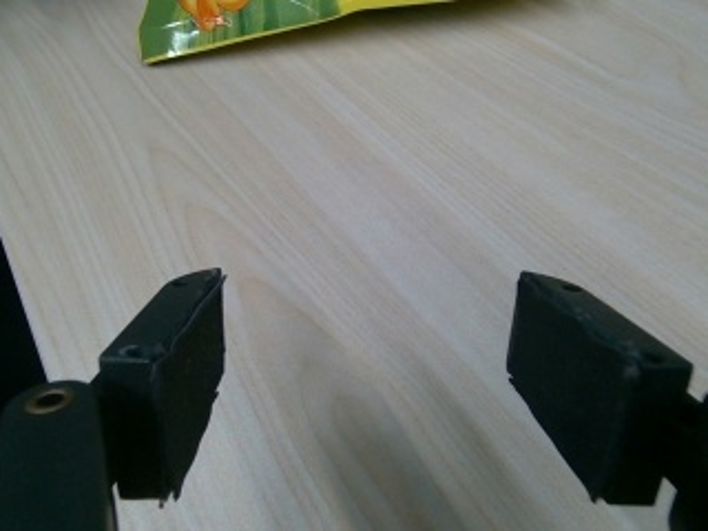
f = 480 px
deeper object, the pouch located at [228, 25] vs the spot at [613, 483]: The pouch located at [228, 25].
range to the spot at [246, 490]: 124 mm.
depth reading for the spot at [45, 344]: 153 mm.
